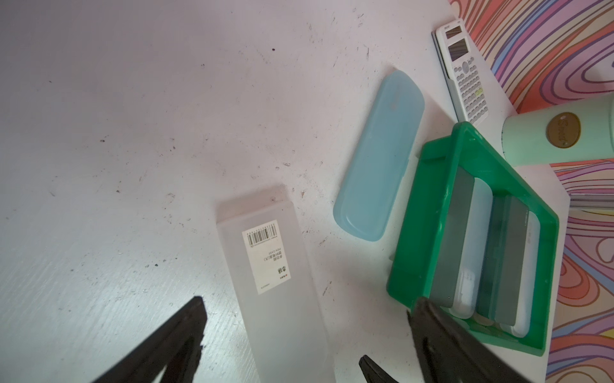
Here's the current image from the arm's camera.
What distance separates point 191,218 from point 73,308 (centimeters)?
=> 9.4 cm
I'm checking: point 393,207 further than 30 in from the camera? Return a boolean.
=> False
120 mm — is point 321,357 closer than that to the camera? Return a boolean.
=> False
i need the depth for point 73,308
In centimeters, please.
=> 15.5 cm
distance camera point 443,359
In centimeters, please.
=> 7.3 cm
